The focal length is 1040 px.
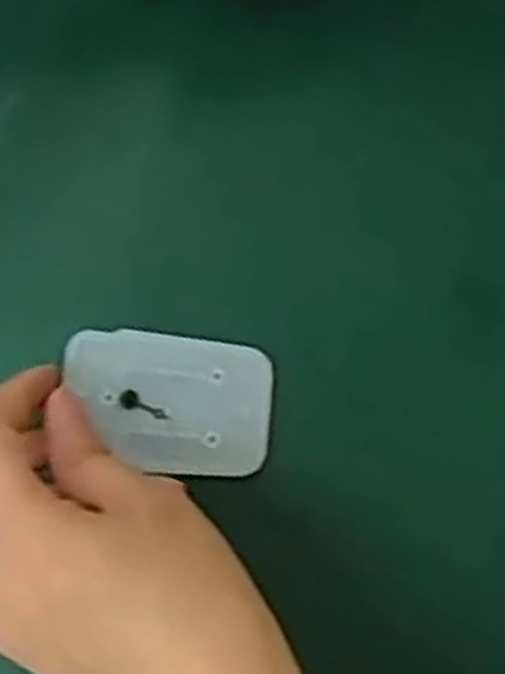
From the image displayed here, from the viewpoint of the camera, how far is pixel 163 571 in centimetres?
28.6

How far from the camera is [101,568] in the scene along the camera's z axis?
0.28m

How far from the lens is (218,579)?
0.29m

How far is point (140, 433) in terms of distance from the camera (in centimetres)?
35.2

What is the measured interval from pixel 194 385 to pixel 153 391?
1.4 cm

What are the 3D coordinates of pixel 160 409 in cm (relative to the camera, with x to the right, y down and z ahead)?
(-3.1, 2.4, 35.5)

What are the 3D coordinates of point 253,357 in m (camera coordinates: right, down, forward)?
(0.000, 0.006, 0.359)

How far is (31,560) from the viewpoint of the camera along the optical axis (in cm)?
28.8

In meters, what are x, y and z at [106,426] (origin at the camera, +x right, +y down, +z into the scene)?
(-0.049, 0.029, 0.351)

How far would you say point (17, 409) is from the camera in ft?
1.06

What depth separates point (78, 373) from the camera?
35.4 centimetres

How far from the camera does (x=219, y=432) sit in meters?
0.35

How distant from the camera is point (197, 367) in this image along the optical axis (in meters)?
0.36
